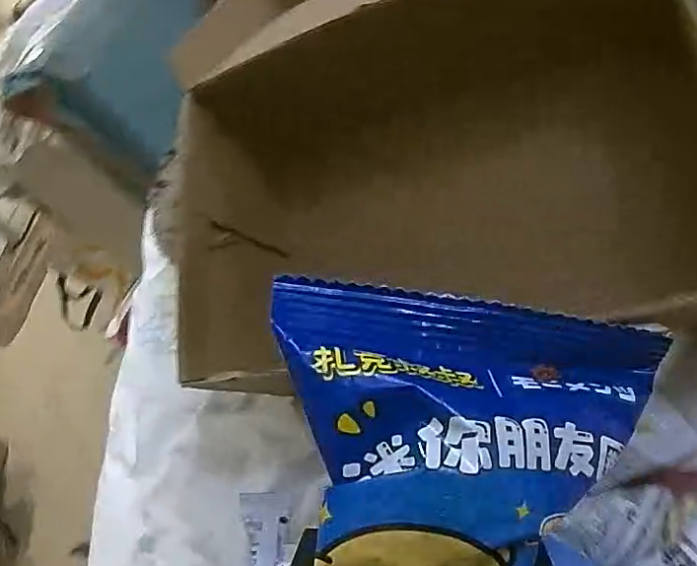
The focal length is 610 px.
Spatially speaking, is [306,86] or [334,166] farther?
[334,166]

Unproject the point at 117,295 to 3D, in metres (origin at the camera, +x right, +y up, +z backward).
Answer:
(-0.588, -0.014, -1.476)

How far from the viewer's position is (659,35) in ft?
0.98

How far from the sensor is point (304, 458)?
1.128 ft

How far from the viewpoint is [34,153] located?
91.1cm

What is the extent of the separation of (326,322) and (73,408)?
1.59 m

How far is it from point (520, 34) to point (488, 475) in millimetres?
293

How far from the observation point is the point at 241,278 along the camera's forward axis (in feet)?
1.20

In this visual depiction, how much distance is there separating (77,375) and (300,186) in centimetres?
137.7

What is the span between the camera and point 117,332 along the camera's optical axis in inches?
53.37

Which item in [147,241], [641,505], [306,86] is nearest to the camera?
[641,505]

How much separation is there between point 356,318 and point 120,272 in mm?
1454

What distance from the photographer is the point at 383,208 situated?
1.260 feet

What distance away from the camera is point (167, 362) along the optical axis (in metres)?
0.47

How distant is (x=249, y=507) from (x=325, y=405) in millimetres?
257

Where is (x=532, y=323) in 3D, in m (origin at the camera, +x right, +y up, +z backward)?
(0.032, -0.007, -0.102)

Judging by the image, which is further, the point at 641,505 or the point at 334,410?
the point at 641,505

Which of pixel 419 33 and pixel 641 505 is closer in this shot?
pixel 641 505

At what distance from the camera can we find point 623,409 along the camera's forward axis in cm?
10.2

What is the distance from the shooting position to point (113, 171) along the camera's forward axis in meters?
0.69

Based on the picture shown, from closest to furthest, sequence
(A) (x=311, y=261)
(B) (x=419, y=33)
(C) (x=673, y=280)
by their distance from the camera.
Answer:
1. (C) (x=673, y=280)
2. (B) (x=419, y=33)
3. (A) (x=311, y=261)

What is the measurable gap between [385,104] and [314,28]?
87 millimetres

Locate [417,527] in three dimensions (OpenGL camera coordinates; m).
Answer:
(0.010, -0.036, -0.084)
